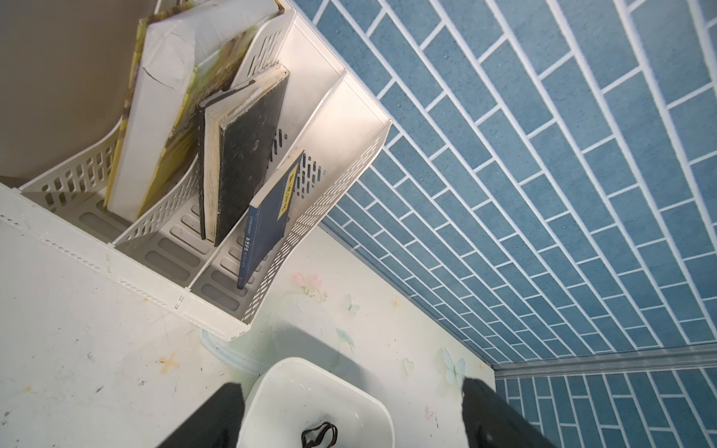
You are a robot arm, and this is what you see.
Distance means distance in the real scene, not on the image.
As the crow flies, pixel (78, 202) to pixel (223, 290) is 7.8in.
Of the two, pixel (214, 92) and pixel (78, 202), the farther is pixel (78, 202).
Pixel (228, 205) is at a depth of 13.8in.
